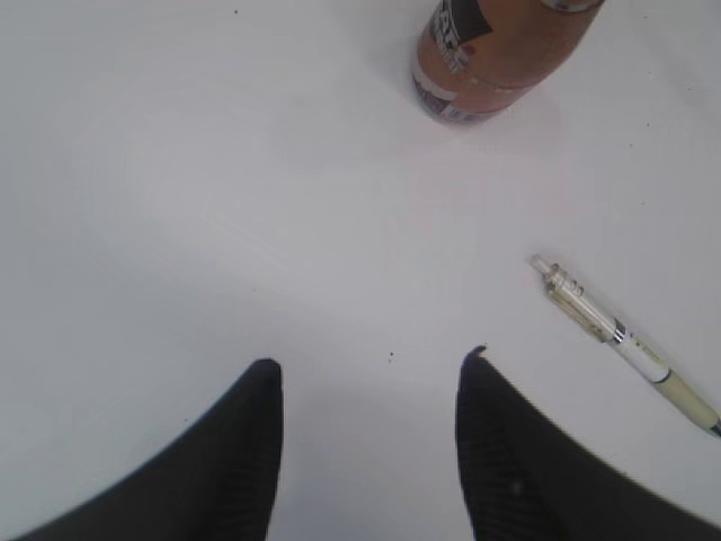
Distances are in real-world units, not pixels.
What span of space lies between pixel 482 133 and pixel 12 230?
0.766 feet

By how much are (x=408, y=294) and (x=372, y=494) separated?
0.325ft

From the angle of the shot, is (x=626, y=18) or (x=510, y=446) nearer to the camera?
(x=510, y=446)

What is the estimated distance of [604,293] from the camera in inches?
11.89

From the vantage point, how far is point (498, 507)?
0.092 metres

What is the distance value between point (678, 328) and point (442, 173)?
0.157m

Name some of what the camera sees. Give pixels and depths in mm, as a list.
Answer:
- coffee (496, 58): 219 mm

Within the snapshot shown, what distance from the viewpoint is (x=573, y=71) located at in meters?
0.308

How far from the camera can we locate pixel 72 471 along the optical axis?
25.1 centimetres

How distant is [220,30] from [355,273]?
0.452 feet

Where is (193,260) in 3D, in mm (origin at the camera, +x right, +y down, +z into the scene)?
(-80, 4, 267)

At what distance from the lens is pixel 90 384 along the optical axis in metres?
0.255

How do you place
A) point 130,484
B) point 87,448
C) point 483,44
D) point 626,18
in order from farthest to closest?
point 626,18
point 87,448
point 483,44
point 130,484

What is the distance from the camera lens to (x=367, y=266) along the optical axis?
281 millimetres

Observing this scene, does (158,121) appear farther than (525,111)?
No

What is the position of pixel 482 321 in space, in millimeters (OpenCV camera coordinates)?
(64, 36, 289)

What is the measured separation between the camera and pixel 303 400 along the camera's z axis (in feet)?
0.888

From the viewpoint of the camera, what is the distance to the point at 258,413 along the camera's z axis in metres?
0.095
